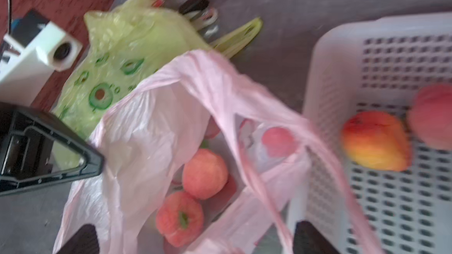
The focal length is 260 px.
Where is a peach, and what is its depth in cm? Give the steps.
Pixel: (449, 116)
Edge pixels: (450, 84), (450, 149)
Size in pixels = 149 − 84 = 65 px
True size ≈ 6.3 cm
Distance = focal length × true size / size in pixels = 260 × 6.3 / 65 = 25.2 cm
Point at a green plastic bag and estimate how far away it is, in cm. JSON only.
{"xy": [140, 35], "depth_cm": 56.9}
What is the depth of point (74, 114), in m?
0.602
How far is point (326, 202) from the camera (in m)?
0.290
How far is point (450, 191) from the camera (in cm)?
27.7
